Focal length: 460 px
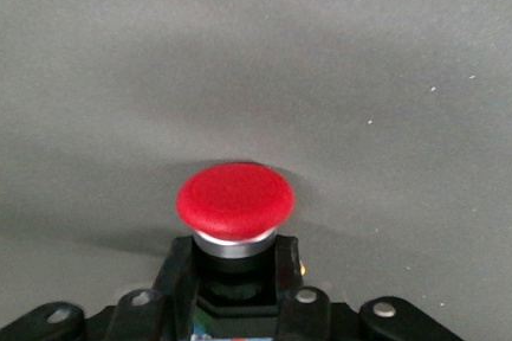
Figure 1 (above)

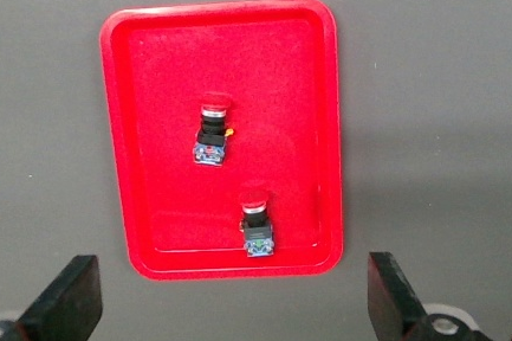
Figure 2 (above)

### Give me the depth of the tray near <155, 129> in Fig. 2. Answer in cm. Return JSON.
{"answer_cm": 56.1}

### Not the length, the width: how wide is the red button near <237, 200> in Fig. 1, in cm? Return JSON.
{"answer_cm": 3.9}

